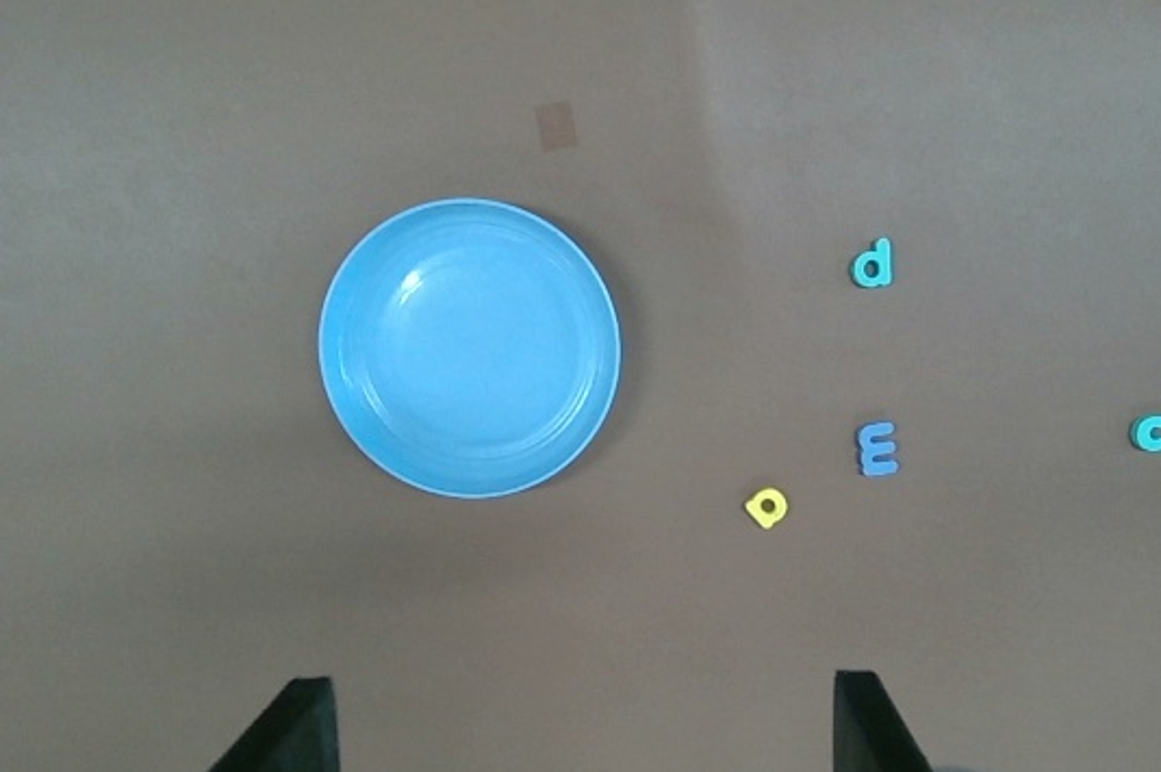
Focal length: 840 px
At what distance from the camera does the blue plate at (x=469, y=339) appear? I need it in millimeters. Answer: The blue plate at (x=469, y=339) sits about 572 mm away.
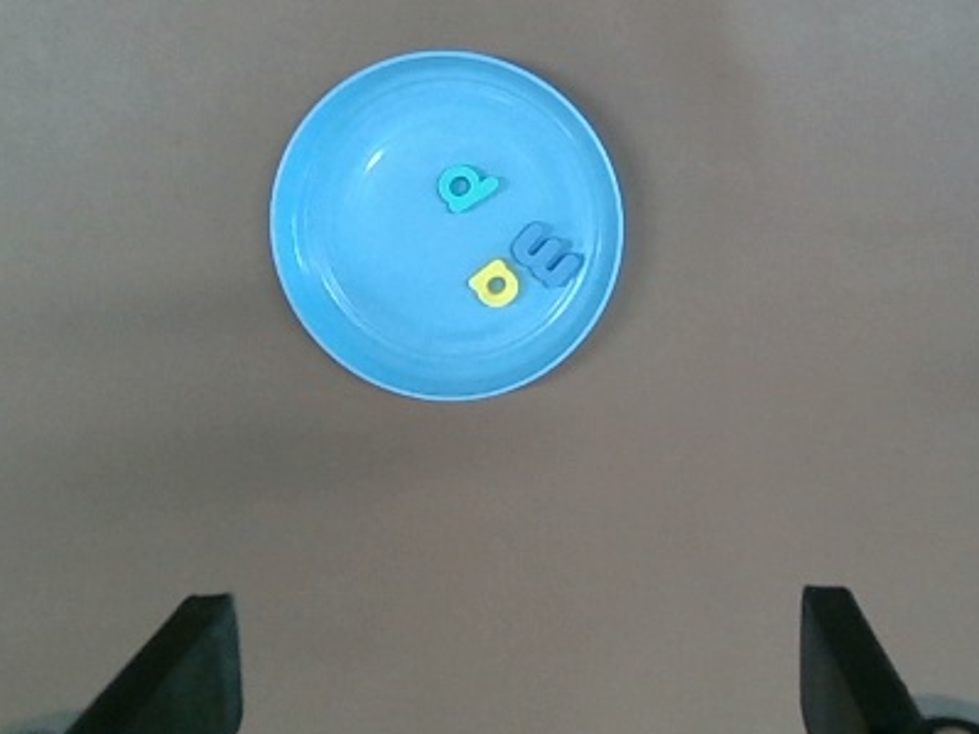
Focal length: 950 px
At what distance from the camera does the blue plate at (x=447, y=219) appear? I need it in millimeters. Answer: The blue plate at (x=447, y=219) sits about 555 mm away.
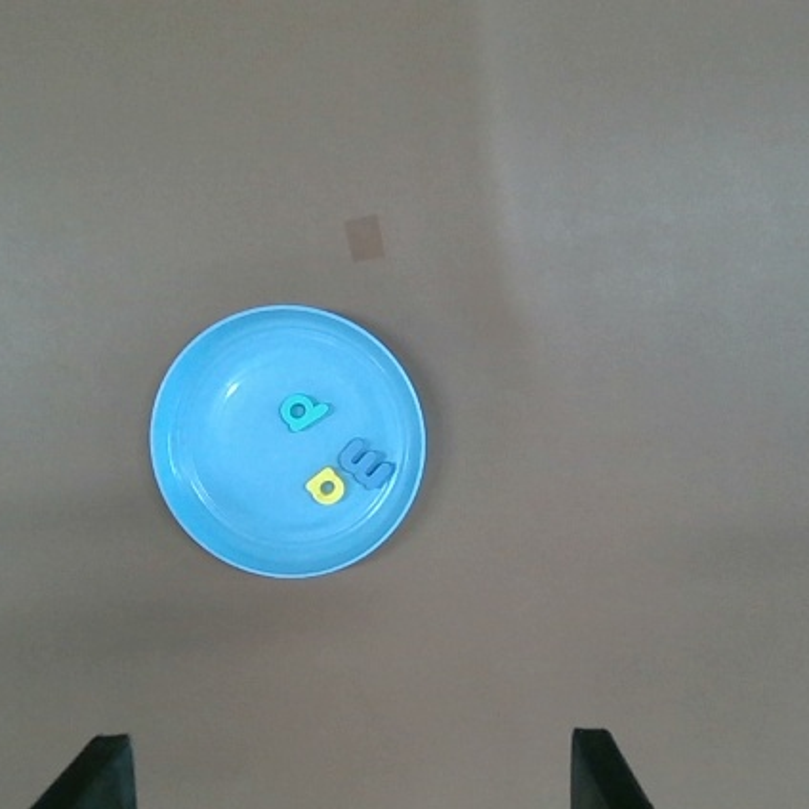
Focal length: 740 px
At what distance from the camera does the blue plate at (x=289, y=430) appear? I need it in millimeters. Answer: The blue plate at (x=289, y=430) sits about 552 mm away.
